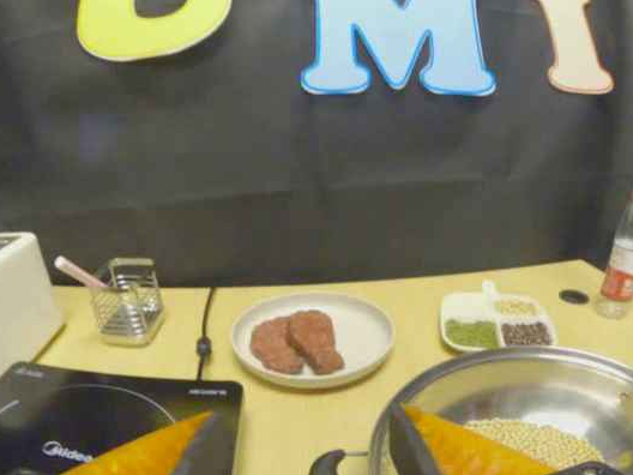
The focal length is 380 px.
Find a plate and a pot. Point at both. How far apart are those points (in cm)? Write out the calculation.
Plate: at (365, 325), depth ~ 53.3 cm
Pot: at (567, 389), depth ~ 29.0 cm
Gap in the image plane ~ 18.2 cm
Depth gap = 53.3 - 29.0 = 24.3 cm
Distance = sqrt(gap in the image plane**2 + depth gap**2) = sqrt(18.2**2 + 24.3**2) = 30.4 cm
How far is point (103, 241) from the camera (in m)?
0.658
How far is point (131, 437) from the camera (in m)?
0.257
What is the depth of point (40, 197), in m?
0.617
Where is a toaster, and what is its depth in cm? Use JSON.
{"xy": [7, 307], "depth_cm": 38.1}
